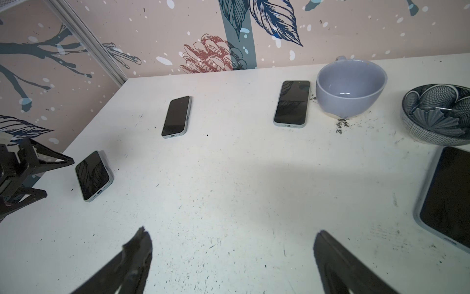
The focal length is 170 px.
how much do we translate the arm in the plane perpendicular to the gripper's axis to target the cup
Tell me briefly.
Answer: Shift it 0.264 m to the right and 0.040 m up.
What's the depth to the cup? Tell me briefly.
Answer: About 0.366 m.
Guess how far the phone located at (x=175, y=127) is from the lens. Tell me briefly.
Answer: It's about 0.470 m away.
I need to center on the phone located at (x=175, y=127). Shift left or right? Tell me briefly.
Answer: Confirmed: left.
